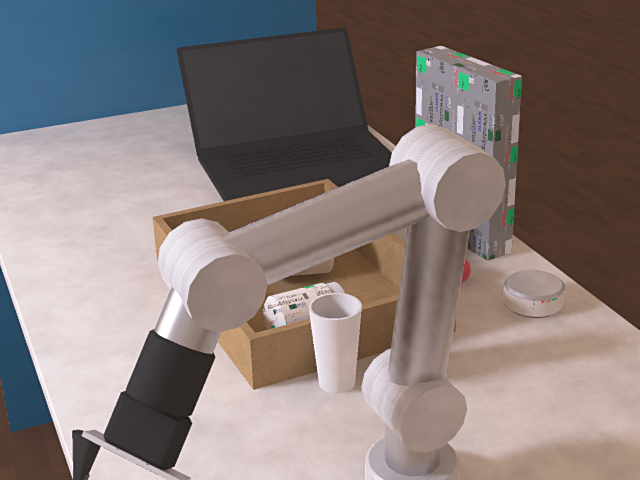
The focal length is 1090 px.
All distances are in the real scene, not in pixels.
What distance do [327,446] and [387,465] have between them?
4.34 inches

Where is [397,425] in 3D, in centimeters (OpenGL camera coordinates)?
(7.9, -19.0, -111.6)

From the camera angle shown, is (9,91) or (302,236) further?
(9,91)

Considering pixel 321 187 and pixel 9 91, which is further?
pixel 9 91

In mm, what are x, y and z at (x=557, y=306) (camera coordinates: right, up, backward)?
(332, -93, -1520)

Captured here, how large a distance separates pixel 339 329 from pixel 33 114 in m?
1.15

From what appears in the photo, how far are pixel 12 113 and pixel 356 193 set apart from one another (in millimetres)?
1367

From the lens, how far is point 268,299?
144.8 centimetres

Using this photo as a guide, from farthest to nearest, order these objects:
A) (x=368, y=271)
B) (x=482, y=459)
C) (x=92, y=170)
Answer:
1. (x=92, y=170)
2. (x=368, y=271)
3. (x=482, y=459)

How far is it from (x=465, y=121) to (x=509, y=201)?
0.458ft

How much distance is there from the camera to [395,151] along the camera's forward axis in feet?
3.51

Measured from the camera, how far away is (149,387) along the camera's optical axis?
1.01 m

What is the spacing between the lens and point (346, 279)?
5.344 ft

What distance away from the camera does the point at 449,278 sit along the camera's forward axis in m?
1.07

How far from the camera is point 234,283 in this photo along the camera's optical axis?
101.0 centimetres

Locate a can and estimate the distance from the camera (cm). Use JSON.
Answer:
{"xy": [534, 293], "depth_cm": 151.2}

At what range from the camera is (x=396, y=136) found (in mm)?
4096

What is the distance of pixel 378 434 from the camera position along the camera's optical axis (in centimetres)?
129.4
